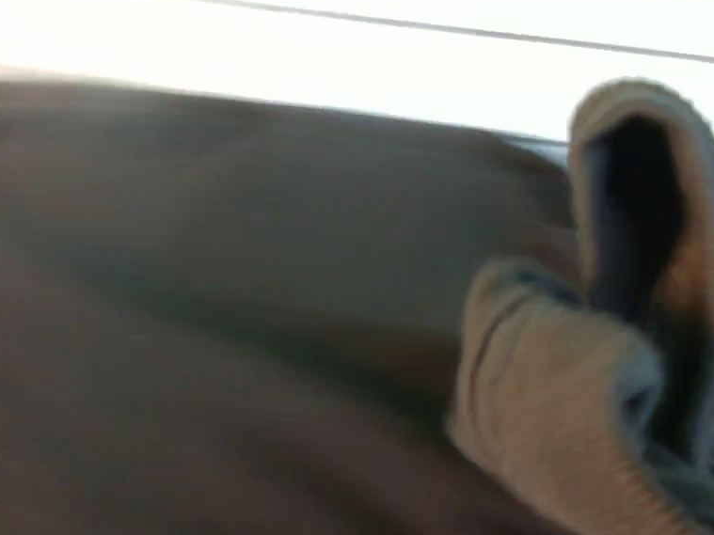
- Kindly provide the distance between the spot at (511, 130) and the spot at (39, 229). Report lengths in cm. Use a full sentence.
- The segment joining the spot at (511, 130) and the spot at (39, 229) has a length of 19.0 cm.
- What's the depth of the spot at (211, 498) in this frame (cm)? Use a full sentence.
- By my estimate, the spot at (211, 498) is 30.9 cm from the camera.
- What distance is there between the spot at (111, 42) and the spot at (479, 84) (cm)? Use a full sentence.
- The segment joining the spot at (111, 42) and the spot at (479, 84) has a length of 14.8 cm.
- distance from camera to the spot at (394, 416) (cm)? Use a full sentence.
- The distance from the camera to the spot at (394, 416) comes out to 31.1 cm.
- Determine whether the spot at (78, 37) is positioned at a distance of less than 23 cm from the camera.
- No
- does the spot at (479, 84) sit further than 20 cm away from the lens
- Yes
